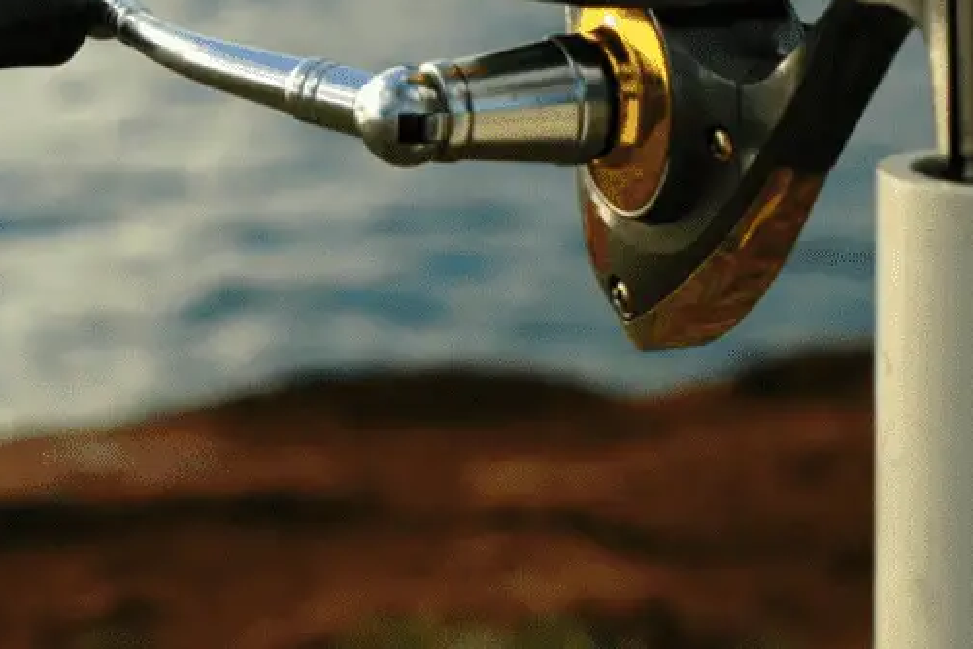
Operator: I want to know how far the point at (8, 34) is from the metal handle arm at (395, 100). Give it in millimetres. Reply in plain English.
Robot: Straight-line distance, the point at (8, 34) to the metal handle arm at (395, 100): 96 millimetres.
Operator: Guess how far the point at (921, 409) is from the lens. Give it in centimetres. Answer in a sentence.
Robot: In this image, the depth of the point at (921, 409) is roughly 53.2 centimetres.
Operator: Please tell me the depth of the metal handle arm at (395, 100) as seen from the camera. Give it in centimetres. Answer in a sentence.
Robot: The estimated depth of the metal handle arm at (395, 100) from the camera is 62.1 centimetres.
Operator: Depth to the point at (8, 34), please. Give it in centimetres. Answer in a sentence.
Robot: In camera coordinates, the point at (8, 34) has a depth of 70.3 centimetres.
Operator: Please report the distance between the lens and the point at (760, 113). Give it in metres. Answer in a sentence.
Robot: The distance between the lens and the point at (760, 113) is 0.622 metres.
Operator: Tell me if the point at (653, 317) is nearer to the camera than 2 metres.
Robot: yep
